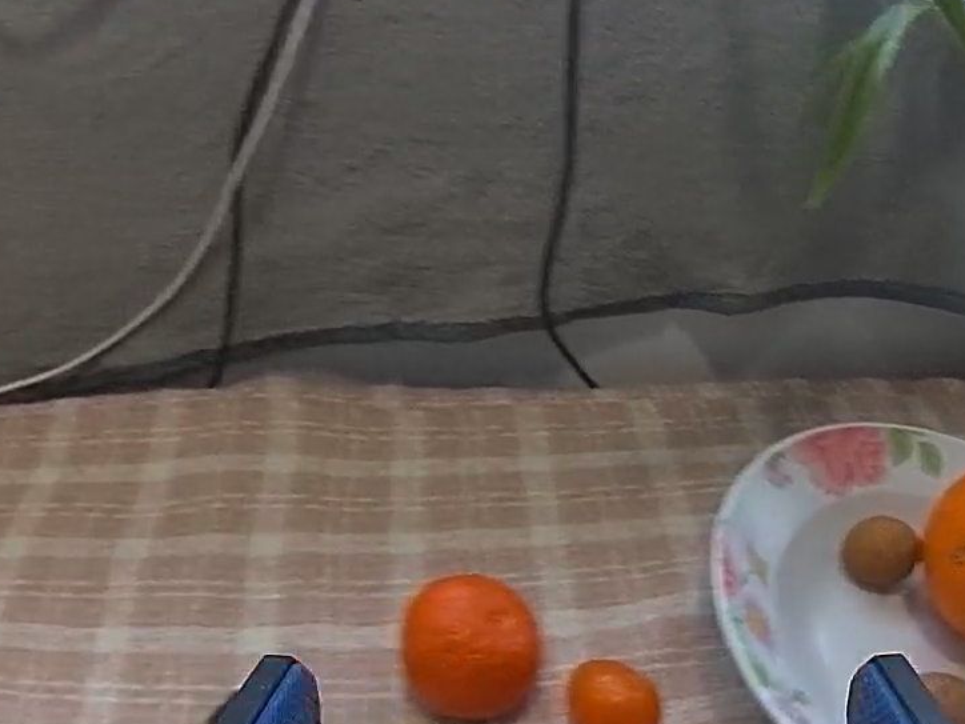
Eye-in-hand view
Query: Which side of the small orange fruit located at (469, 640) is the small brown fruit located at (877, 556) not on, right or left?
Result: Left.
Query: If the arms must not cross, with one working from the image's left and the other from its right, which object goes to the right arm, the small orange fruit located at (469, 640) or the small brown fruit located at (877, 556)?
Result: The small brown fruit.
